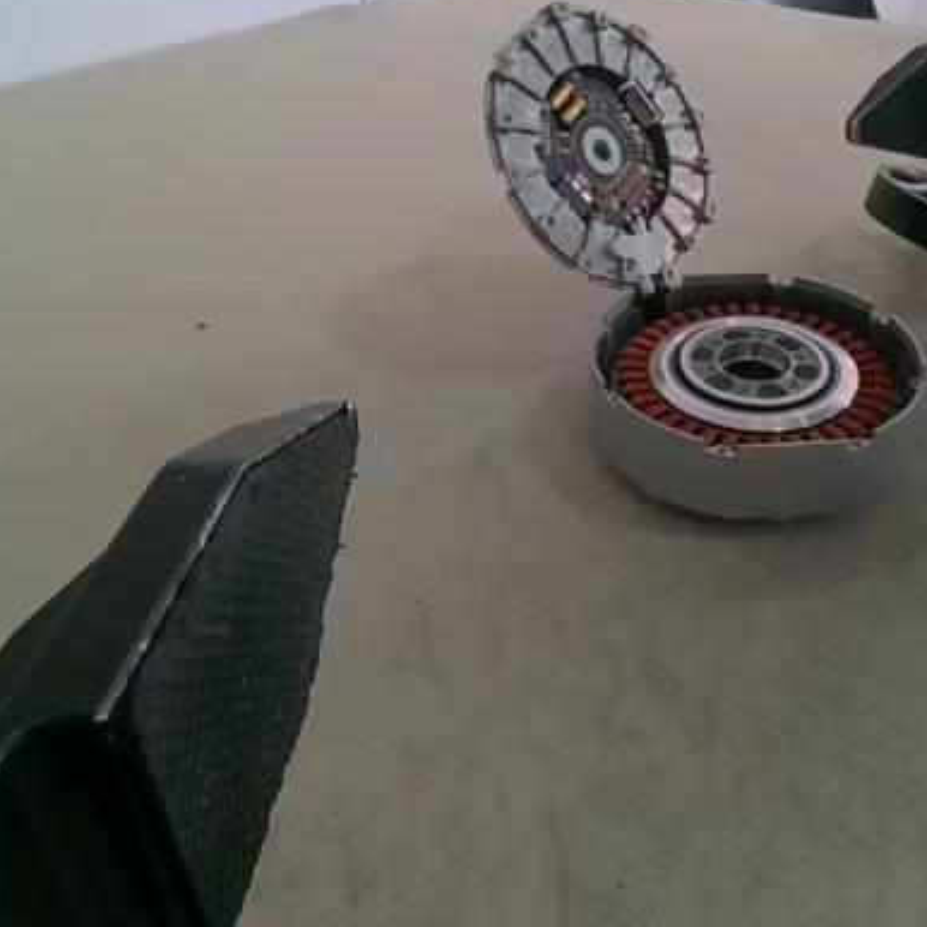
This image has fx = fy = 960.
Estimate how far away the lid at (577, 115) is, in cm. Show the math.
Physical size ≈ 8.0 cm
Endpoints: (523, 30), (674, 267)
Size in pixels = √((674 - 523)² + (267 - 30)²) = 281 px
Depth = focal length × physical size / size in pixels = 960 × 8.0 / 281 = 27.3 cm
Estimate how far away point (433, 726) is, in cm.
19.0
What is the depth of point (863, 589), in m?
0.217
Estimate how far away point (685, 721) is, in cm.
19.0
